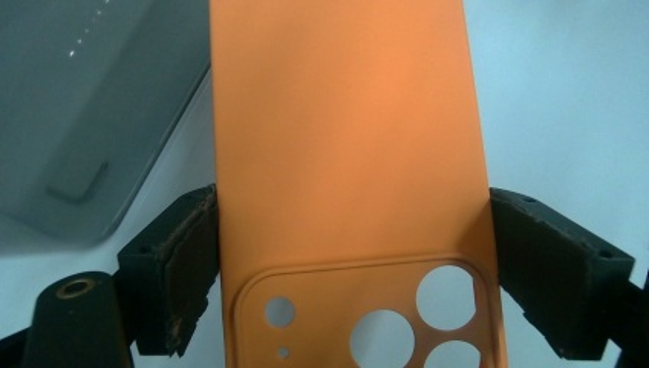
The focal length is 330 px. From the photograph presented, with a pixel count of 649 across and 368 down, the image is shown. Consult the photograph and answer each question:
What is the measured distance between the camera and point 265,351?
0.080m

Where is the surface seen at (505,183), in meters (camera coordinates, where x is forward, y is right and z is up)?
(0.160, 0.089, 0.000)

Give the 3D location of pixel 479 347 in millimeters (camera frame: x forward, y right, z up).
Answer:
(81, 39, -40)

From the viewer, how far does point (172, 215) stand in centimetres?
7.5

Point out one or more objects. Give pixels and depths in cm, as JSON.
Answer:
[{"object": "phone case", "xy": [345, 154], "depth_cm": 8.6}]

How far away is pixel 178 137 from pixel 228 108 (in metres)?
0.079

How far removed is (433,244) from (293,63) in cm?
6.0

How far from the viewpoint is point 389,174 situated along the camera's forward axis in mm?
85

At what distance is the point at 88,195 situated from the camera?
5.78 inches

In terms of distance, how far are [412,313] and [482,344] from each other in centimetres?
1.9

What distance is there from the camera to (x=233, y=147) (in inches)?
3.42

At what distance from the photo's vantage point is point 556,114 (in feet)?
0.551

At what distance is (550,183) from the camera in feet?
0.531

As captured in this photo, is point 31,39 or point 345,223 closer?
point 345,223

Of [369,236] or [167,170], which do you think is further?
[167,170]

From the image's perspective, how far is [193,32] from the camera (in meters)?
0.163

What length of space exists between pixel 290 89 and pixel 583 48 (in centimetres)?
17.8

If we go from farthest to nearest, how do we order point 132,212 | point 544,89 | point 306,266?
point 544,89 > point 132,212 > point 306,266
